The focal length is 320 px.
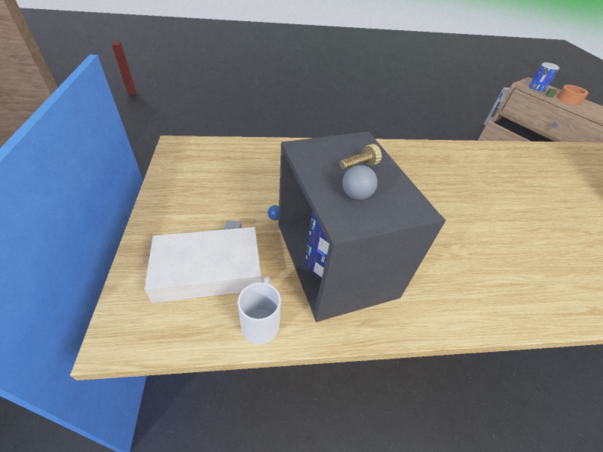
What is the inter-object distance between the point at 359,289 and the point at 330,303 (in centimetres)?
6.1

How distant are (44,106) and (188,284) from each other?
49.2 cm

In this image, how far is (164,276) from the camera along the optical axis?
63.1 cm

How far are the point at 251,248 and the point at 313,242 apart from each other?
0.466ft

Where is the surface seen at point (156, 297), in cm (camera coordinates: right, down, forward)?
(-29.0, 14.4, 63.8)

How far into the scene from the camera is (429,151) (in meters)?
1.119

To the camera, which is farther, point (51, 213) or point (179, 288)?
point (51, 213)

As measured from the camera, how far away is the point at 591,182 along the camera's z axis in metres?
1.062

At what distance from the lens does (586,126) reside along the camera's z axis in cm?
140.4

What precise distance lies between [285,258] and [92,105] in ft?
2.155

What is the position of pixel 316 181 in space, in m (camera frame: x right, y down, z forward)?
(0.027, -0.078, 0.565)

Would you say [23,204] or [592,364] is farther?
[592,364]

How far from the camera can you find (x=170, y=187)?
0.890 meters

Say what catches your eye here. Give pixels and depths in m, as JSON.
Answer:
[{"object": "bolt", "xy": [368, 156], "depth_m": 0.589}, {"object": "ball", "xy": [359, 182], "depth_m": 0.499}, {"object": "mug", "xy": [259, 307], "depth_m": 0.650}, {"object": "box", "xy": [202, 264], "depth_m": 0.657}]

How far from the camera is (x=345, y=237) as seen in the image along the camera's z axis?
47.9 centimetres

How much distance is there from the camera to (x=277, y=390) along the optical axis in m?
1.200

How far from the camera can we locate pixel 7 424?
1.066 metres

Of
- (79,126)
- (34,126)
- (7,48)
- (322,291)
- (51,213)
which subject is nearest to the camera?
(322,291)
